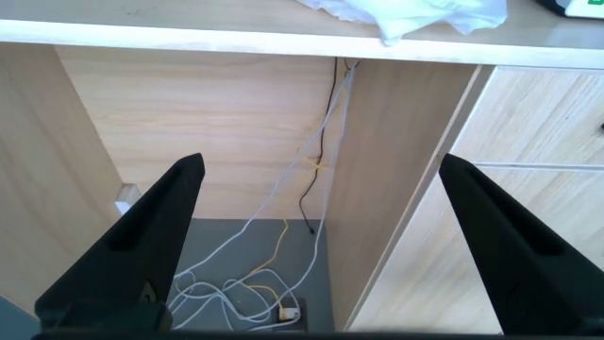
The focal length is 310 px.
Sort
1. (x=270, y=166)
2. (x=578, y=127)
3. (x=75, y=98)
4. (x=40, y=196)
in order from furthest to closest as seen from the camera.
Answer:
1. (x=270, y=166)
2. (x=75, y=98)
3. (x=40, y=196)
4. (x=578, y=127)

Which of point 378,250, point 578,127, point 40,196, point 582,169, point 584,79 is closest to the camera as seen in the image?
point 584,79

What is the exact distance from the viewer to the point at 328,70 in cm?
80.5

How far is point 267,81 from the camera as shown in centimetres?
82.9

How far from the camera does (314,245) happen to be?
3.870 feet

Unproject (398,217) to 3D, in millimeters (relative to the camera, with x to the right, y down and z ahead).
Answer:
(155, 64, 516)

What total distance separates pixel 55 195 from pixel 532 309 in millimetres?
956

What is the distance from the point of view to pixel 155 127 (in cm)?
92.7

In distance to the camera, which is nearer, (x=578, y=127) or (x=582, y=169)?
(x=578, y=127)

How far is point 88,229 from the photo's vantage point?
0.899 m

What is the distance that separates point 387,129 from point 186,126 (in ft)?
1.993

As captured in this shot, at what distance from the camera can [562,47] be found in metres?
0.283

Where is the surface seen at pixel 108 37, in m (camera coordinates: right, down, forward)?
(-0.160, -0.116, 0.262)

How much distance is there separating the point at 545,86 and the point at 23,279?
98.1 centimetres

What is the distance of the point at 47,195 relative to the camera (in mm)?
753

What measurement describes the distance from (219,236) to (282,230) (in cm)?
23.5

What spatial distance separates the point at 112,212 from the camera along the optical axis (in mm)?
1020

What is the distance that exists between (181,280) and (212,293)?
122 millimetres

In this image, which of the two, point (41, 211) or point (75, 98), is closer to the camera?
point (41, 211)

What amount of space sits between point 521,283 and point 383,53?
0.782 feet

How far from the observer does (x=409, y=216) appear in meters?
0.480

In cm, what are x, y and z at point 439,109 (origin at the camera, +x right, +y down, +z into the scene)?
(16.7, -8.4, 39.1)
